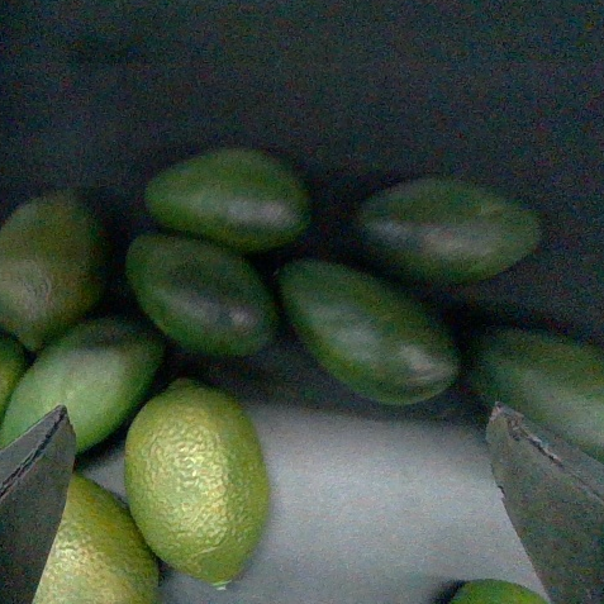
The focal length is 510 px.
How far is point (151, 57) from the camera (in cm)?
35.6
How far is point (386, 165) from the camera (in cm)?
29.1
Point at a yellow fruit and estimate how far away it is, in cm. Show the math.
Position in the image: (198, 490)
Edge pixels: (196, 384), (196, 578)
Size in pixels = 578 - 384 = 194 px
Actual size ≈ 8.0 cm
Depth = focal length × actual size / size in pixels = 510 × 8.0 / 194 = 21.0 cm
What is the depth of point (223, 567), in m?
0.202
